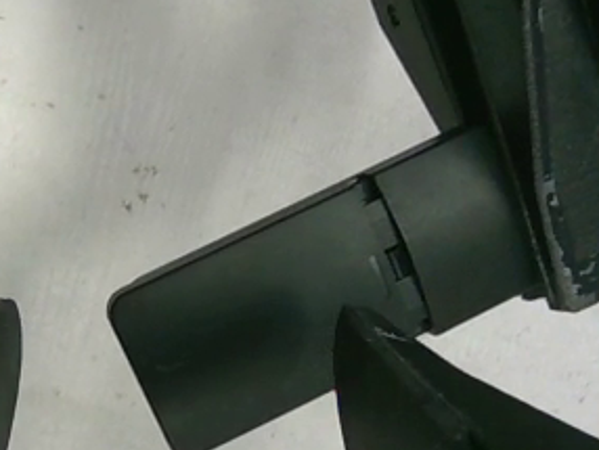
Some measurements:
Query: Pixel 235,285 — depth? Round it.
Result: Around 16 centimeters.
Query: Give the depth of pixel 445,300 relative to the camera. Round it.
Result: Estimated at 18 centimeters.
Query: Distance from pixel 225,122 to pixel 235,285? Round it.
Result: Estimated: 20 centimeters.
Query: So how far away from us is pixel 239,402 in this picture? Round it.
Result: The camera is 17 centimeters from pixel 239,402.
Query: What distance is pixel 49,321 from the camera at? Round it.
Result: It's roughly 33 centimeters from the lens.
Query: Farther one, pixel 461,132 or pixel 440,398?
Result: That would be pixel 461,132.
Query: Taking depth into account, what's the distance between pixel 461,132 and pixel 440,398? Round it.
Result: They're about 9 centimeters apart.
